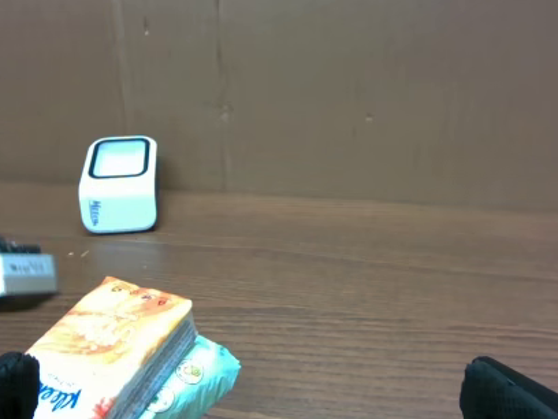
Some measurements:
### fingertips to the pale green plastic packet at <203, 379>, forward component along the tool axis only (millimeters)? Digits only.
78

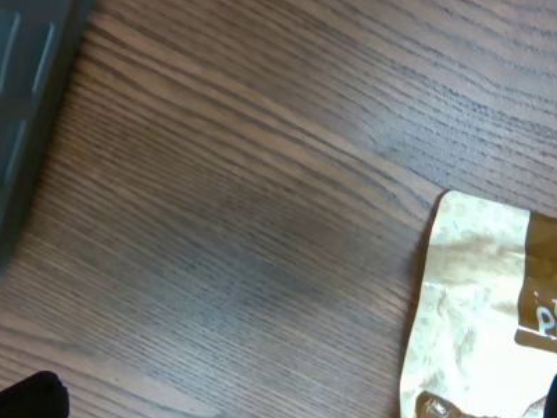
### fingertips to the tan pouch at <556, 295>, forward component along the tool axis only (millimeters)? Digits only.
103

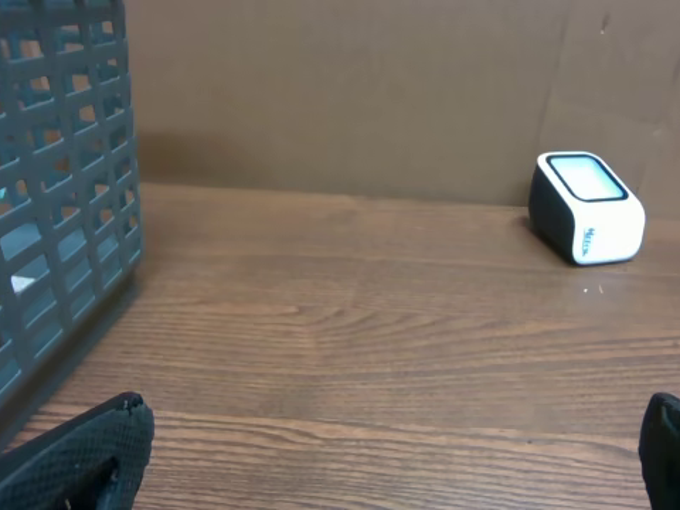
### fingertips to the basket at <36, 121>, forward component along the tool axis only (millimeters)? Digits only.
179

